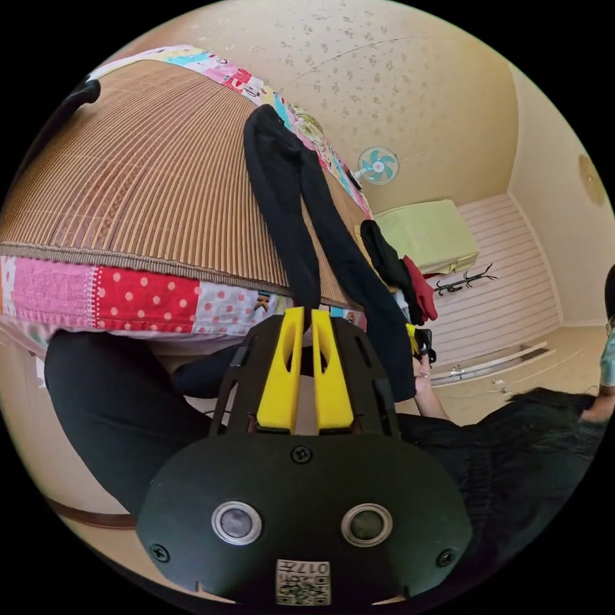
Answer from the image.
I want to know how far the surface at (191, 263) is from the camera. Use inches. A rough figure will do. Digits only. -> 7
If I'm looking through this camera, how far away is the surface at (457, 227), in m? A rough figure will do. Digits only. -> 1.56
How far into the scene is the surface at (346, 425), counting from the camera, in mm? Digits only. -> 61
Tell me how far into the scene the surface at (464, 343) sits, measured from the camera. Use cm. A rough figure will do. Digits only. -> 173
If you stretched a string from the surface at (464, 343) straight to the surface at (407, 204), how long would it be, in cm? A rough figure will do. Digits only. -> 184
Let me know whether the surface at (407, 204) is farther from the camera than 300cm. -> no
